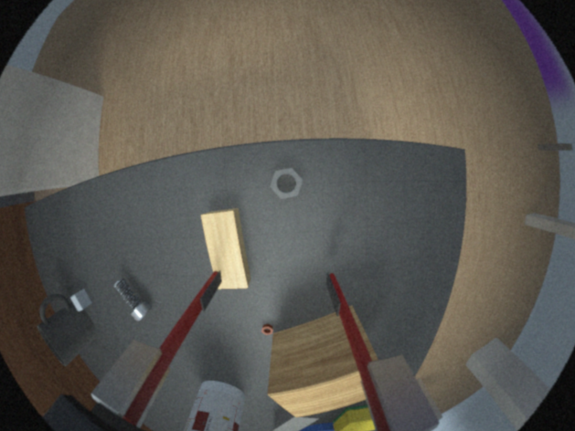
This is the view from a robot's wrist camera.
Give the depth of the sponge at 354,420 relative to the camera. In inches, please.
The depth is 6.6 in.
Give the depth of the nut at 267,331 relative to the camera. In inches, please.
The depth is 6.3 in.
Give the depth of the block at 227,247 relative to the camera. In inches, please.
The depth is 5.3 in.
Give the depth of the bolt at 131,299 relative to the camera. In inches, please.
The depth is 5.6 in.
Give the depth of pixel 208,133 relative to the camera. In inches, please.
The depth is 32.8 in.
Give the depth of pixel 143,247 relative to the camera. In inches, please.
The depth is 5.9 in.
